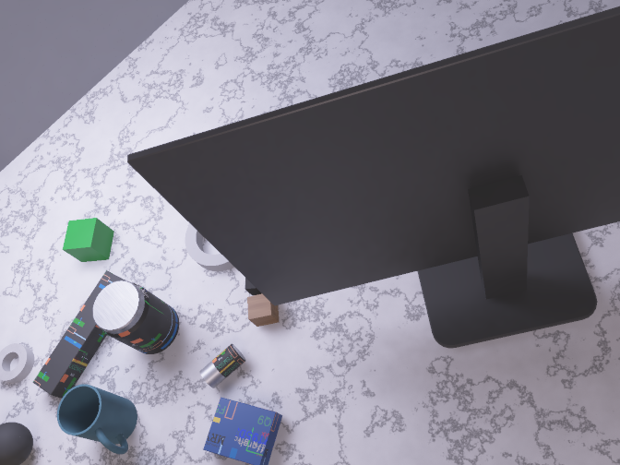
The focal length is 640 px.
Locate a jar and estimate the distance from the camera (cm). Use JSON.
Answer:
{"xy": [136, 317], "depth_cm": 89.6}

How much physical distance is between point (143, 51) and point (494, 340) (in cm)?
90.1

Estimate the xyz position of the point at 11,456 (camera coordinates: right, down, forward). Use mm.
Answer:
(-434, 326, 933)

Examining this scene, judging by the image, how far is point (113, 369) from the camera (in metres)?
1.00

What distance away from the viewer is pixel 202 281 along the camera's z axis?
102.5 centimetres

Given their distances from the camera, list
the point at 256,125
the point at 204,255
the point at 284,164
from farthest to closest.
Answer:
the point at 204,255 > the point at 284,164 > the point at 256,125

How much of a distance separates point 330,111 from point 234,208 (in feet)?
0.53

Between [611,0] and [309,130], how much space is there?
760 mm

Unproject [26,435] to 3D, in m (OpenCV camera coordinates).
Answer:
(-0.422, 0.303, 0.954)

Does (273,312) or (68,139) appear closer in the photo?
(273,312)

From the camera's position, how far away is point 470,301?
87.6 cm

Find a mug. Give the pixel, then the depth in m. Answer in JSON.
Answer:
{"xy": [108, 421], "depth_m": 0.890}

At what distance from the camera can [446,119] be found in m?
0.54

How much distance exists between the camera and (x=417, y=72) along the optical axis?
1.605 feet

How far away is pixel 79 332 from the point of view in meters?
1.00

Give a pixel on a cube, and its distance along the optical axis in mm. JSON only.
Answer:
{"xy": [262, 311], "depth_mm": 932}

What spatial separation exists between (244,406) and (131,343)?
19.5cm

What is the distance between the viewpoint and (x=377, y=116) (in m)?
0.53

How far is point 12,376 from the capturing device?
1029 millimetres

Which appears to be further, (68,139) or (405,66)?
(68,139)
